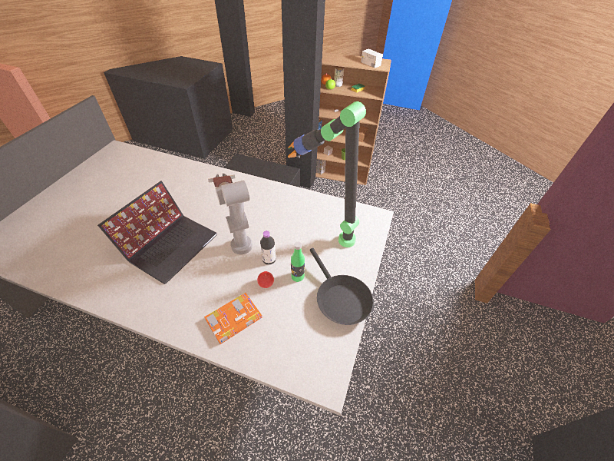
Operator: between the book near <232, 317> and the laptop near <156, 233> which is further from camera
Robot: the laptop
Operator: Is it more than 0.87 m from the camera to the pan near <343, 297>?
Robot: yes
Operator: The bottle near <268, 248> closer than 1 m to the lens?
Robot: no
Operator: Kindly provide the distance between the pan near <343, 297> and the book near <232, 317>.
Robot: roughly 0.48 m
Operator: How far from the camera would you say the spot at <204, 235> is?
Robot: roughly 1.63 m
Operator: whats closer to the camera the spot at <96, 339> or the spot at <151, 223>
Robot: the spot at <151, 223>
